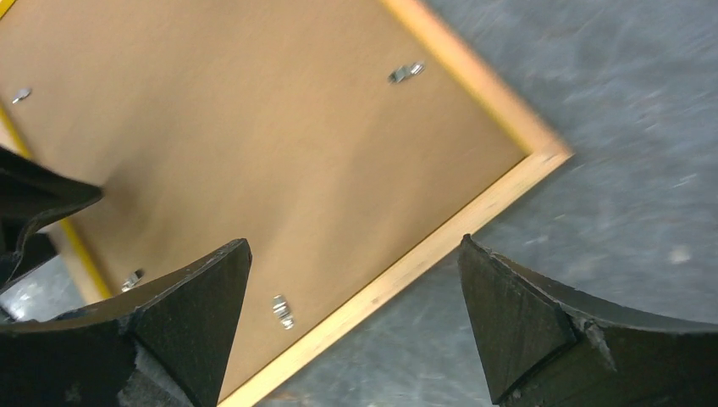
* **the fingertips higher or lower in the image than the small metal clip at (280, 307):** Higher.
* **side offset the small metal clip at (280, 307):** 5.5 centimeters to the left.
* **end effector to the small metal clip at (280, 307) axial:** 3.0 centimeters.
